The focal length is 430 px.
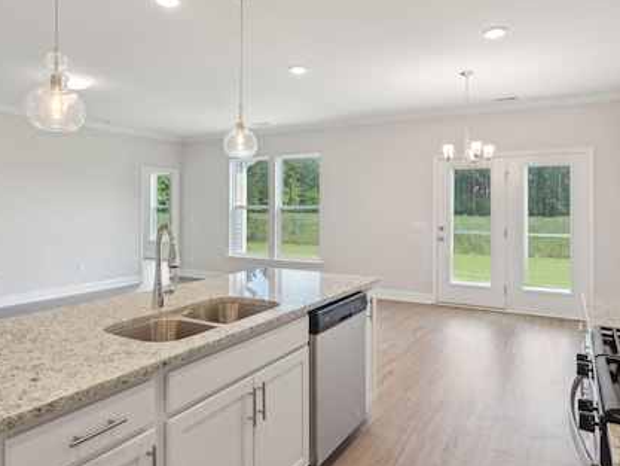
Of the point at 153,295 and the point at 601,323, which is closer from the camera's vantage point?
the point at 601,323

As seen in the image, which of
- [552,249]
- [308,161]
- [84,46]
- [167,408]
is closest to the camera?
[167,408]

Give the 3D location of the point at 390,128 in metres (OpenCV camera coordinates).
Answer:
(1.18, -1.52, 6.16)

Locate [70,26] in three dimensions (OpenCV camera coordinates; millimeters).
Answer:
(-1750, -1519, 3163)

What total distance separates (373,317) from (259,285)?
0.75 metres

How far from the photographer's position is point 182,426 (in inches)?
55.7

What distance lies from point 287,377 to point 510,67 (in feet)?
11.8

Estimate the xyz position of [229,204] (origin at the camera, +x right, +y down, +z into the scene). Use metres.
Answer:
(-1.44, -0.52, 7.83)

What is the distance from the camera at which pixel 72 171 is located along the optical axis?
6507 millimetres

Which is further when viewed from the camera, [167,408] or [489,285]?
[489,285]

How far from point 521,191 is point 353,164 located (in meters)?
2.38

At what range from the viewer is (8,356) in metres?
1.36

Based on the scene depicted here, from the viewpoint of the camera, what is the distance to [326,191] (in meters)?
6.73

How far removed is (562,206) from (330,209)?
10.4 feet

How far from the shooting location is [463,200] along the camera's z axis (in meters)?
5.65

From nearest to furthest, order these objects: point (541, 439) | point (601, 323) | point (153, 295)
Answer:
point (601, 323)
point (153, 295)
point (541, 439)

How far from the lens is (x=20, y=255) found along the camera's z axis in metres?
5.97

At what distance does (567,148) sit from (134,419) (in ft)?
17.8

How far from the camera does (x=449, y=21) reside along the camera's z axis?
300 centimetres

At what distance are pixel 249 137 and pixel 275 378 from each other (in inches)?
69.1

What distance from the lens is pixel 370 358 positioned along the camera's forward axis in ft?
8.90

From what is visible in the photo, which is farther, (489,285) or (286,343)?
(489,285)

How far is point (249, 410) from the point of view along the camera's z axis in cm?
169
